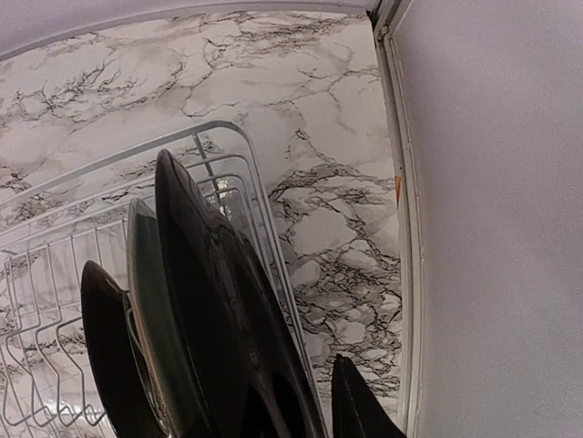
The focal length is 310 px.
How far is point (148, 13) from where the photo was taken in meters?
0.313

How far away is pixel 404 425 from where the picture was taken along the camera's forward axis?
264 mm

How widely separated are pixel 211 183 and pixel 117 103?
0.147 m

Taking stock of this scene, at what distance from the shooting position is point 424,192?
0.317 meters

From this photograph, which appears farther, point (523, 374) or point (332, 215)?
point (332, 215)

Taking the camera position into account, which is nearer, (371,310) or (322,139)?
(371,310)

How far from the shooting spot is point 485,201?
0.215m

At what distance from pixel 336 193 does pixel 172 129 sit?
0.172 m

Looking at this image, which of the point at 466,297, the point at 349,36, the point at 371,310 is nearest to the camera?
the point at 466,297

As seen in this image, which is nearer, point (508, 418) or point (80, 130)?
point (508, 418)

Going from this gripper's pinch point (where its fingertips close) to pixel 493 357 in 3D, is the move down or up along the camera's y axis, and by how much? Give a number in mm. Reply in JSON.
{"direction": "down", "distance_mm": 58}

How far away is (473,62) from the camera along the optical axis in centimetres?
20.8

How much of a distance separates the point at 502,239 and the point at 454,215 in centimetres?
7.1

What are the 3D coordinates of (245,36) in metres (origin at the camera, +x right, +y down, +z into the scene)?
(-0.043, -0.201, 0.310)

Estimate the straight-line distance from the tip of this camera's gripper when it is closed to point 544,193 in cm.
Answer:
18.6

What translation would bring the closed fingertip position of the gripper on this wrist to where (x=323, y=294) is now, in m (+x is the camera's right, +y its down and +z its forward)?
(0.035, 0.017, 0.181)

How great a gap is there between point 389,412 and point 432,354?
0.076m

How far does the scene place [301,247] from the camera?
0.280 metres

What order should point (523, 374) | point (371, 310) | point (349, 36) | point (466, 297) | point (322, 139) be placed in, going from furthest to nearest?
point (349, 36)
point (322, 139)
point (371, 310)
point (466, 297)
point (523, 374)

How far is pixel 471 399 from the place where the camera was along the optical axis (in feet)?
0.684

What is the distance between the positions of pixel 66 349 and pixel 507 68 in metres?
0.467

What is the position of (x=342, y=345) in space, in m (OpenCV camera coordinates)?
(0.054, 0.118, 0.269)

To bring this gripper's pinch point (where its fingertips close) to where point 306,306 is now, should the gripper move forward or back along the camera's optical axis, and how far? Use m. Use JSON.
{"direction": "forward", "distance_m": 0.180}

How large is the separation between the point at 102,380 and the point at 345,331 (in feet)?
0.692

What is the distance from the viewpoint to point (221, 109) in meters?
0.296

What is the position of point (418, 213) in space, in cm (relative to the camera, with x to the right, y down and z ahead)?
(14.8, -0.3, 32.4)

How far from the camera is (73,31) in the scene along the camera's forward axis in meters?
0.307
